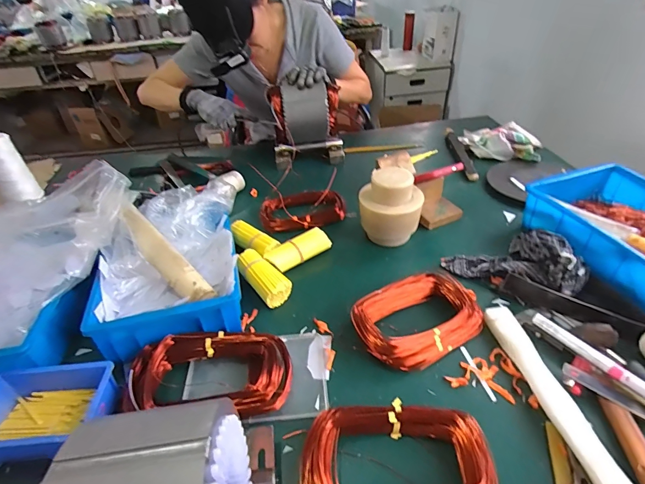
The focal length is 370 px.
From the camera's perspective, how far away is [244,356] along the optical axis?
20.45 inches

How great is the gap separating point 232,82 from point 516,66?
3.929ft

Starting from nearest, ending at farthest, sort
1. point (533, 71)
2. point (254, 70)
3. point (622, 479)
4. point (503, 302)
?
point (622, 479) < point (503, 302) < point (254, 70) < point (533, 71)

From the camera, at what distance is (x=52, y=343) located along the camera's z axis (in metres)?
0.515

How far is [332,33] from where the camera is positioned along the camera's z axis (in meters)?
1.055

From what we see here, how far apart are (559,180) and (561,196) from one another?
0.048 m

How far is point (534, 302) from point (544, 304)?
1.3cm

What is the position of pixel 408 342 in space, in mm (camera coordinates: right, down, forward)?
(115, 134, 501)

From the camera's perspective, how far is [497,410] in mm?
450

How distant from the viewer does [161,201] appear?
674mm

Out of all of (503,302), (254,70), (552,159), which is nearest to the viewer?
(503,302)

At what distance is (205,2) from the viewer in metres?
0.805

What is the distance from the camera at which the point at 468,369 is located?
1.614ft

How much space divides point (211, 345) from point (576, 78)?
5.058 ft

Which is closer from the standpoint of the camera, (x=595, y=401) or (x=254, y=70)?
(x=595, y=401)

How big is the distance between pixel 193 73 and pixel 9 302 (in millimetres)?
825

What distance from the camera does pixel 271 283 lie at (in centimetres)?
58.5

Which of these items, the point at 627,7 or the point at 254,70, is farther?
the point at 627,7

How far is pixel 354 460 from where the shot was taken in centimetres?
41.9

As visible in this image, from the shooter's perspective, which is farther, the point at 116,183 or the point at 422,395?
the point at 116,183

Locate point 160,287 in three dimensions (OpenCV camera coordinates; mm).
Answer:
(-243, 68, 557)

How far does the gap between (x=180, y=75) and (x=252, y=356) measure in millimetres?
1048

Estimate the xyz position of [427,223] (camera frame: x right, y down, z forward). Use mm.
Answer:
(202, -35, 726)
